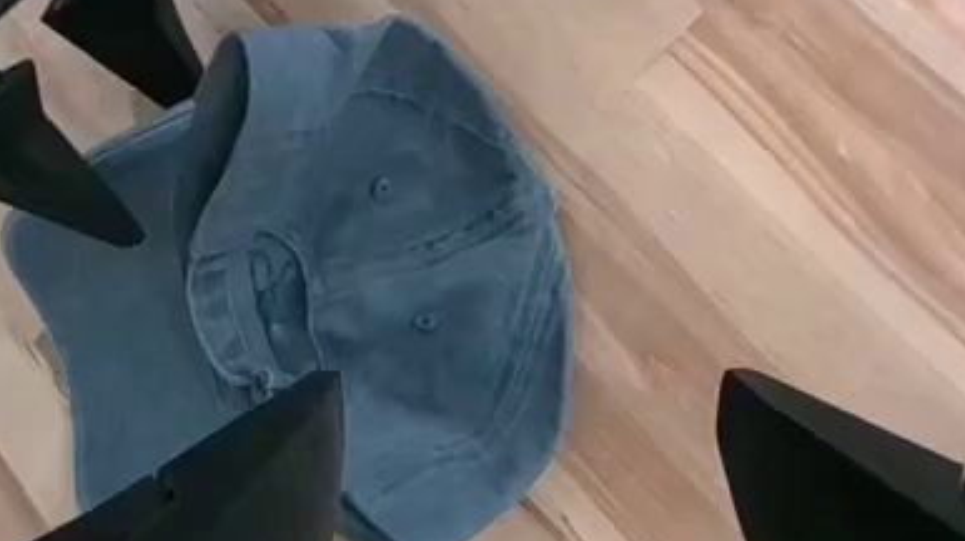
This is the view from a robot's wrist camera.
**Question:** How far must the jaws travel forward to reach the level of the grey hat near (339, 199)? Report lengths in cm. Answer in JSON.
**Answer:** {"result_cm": 23.0}

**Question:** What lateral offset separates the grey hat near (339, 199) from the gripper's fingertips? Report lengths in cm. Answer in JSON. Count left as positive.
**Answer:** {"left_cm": 6.3}

